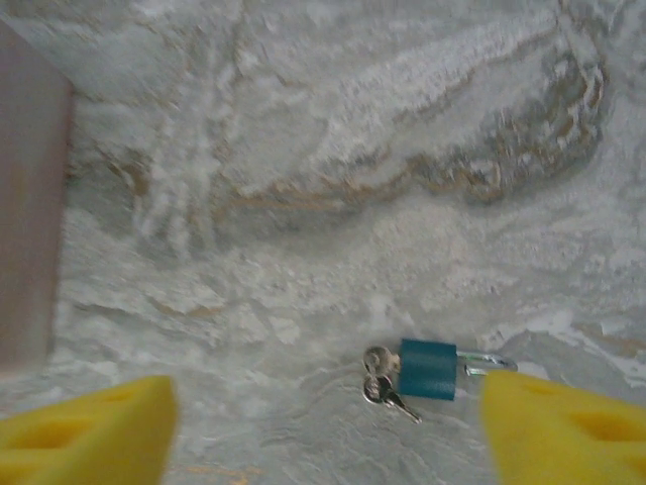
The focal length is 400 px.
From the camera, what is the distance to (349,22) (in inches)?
8.99

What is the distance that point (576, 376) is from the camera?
0.176 m

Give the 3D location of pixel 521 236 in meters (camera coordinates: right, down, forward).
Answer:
(0.097, -0.003, 0.192)

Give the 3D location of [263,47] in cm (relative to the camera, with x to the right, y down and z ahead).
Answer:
(-3.5, -11.4, 23.0)

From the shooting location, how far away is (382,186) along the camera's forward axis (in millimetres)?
204

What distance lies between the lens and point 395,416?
17.9cm

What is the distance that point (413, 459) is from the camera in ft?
0.572

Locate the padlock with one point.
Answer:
[427,369]

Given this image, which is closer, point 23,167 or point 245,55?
point 23,167

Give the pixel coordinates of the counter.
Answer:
(303,153)

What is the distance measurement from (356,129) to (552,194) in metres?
0.105

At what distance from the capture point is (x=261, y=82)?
0.224 m

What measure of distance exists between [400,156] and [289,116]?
0.213ft

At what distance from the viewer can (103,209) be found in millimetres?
215

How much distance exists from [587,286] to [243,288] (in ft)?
0.543

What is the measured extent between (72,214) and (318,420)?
17.2cm

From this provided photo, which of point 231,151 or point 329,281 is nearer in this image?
point 329,281

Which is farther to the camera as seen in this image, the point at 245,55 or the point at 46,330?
the point at 245,55

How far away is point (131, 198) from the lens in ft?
0.706
